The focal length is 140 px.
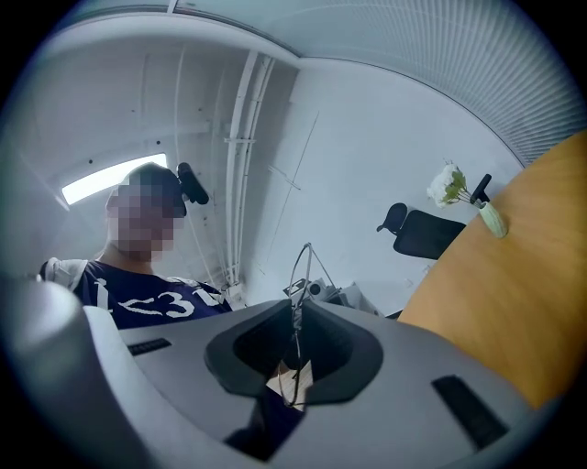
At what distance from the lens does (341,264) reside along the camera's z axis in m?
1.656

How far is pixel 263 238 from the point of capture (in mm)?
2590

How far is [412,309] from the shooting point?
42.0 cm

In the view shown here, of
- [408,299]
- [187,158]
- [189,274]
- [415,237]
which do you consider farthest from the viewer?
[189,274]

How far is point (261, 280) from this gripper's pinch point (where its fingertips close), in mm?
3628

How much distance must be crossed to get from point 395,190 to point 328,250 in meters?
1.022

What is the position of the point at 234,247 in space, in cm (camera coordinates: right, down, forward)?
(-129.2, 32.9, 272.0)

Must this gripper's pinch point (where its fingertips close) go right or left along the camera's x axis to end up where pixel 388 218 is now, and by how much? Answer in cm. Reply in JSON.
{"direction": "right", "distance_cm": 73.8}

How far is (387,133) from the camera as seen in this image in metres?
0.851

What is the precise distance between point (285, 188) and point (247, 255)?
2277mm

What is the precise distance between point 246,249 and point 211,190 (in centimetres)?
166.0

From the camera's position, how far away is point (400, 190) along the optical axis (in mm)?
969

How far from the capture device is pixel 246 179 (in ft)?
5.900

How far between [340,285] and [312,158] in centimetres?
164.6

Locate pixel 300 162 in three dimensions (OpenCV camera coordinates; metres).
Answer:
(0.044, -0.806, 1.505)

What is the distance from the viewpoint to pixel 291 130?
1.406 metres

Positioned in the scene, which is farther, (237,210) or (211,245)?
(211,245)

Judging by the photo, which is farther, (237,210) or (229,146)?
(237,210)

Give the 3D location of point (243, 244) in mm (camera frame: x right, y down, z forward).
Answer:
(-1312, 300, 3286)

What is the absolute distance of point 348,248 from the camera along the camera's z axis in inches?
59.84

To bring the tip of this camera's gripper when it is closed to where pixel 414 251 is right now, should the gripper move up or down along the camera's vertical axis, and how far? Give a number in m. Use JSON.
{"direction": "down", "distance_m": 0.066}

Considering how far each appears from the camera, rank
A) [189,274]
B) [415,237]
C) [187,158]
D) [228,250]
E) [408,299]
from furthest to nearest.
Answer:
[189,274] > [228,250] > [187,158] > [408,299] > [415,237]

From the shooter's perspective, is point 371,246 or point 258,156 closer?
point 371,246

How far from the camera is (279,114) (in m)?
1.410

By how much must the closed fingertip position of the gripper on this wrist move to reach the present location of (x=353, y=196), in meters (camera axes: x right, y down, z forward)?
(0.558, -0.398, 1.157)

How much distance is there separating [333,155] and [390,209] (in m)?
0.734

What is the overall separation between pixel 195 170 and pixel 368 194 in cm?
256.7
